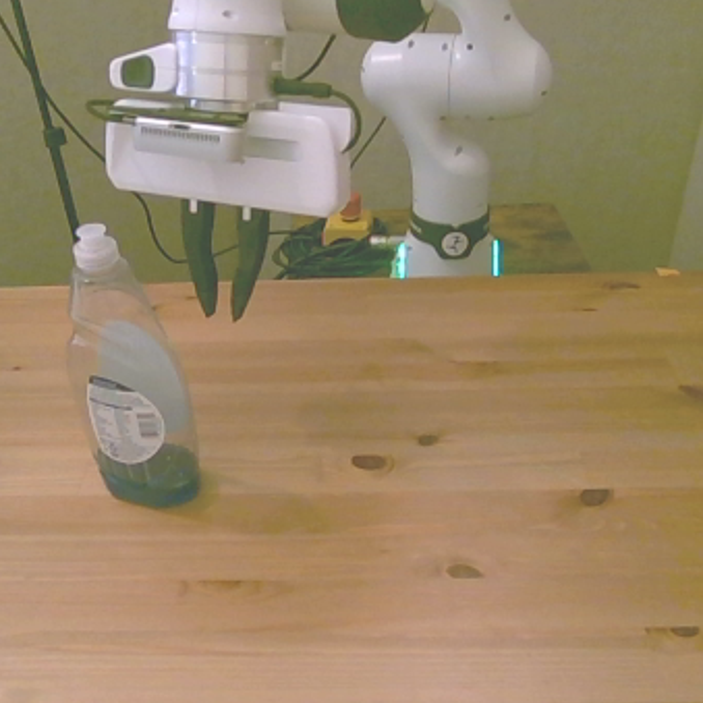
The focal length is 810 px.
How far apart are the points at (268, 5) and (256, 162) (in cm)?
11.1
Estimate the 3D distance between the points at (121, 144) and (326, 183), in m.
0.175
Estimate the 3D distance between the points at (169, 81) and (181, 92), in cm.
1.3
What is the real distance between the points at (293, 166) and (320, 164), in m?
0.022
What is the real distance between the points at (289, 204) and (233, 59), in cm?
11.1
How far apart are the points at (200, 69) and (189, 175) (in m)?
0.088
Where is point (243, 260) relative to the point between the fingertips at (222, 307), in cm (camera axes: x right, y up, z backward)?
2.1, 3.7, 3.5
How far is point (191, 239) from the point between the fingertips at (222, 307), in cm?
6.4
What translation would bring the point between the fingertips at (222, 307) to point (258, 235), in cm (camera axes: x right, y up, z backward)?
3.4, 5.6, 4.4
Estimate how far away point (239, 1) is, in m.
0.557
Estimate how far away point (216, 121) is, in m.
0.595
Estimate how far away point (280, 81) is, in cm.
59.6
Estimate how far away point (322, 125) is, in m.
0.582
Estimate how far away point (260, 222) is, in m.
0.633
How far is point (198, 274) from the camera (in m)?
0.668
